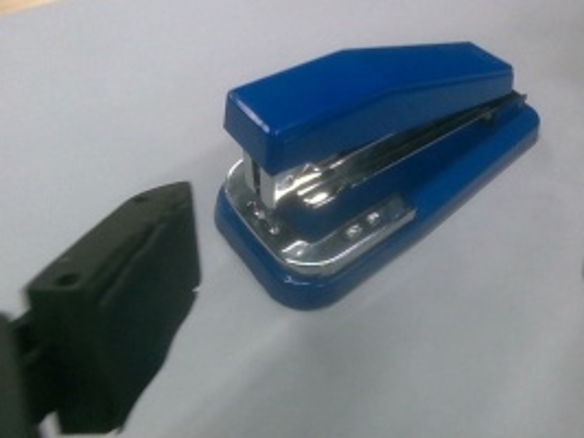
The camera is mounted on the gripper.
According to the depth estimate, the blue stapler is 140 mm from the camera.
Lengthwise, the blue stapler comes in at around 113 mm.
